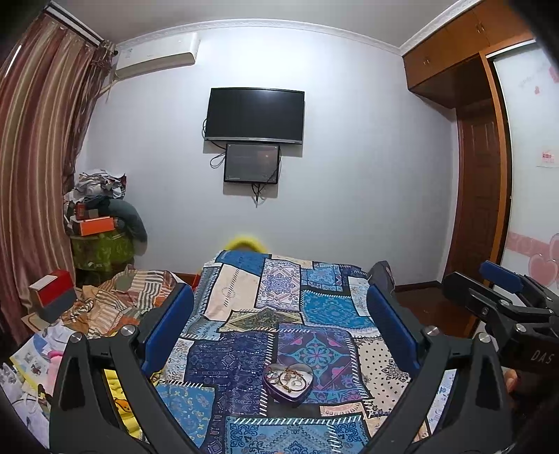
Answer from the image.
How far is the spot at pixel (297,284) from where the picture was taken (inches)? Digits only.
35.0

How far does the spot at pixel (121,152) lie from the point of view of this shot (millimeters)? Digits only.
1459

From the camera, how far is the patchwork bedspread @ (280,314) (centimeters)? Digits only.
64.7

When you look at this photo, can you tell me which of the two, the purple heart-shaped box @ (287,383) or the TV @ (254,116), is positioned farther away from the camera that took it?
TV

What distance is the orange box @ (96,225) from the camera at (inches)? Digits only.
43.2

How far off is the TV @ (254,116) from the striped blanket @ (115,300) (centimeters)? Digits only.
148.2

